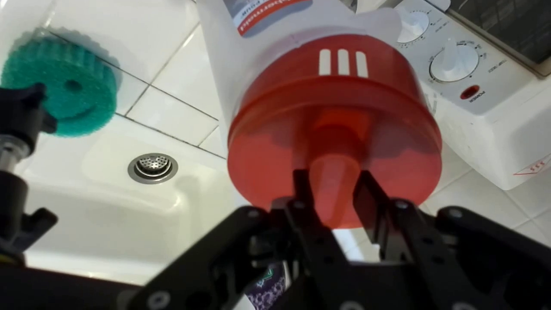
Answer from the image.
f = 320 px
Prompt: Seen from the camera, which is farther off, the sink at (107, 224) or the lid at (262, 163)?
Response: sink

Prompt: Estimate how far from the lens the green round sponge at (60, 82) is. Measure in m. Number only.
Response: 0.30

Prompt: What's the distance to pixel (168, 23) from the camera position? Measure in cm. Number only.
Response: 33

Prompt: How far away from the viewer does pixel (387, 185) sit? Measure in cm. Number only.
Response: 18

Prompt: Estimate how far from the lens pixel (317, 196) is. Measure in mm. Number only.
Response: 173

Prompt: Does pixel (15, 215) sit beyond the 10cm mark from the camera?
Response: Yes

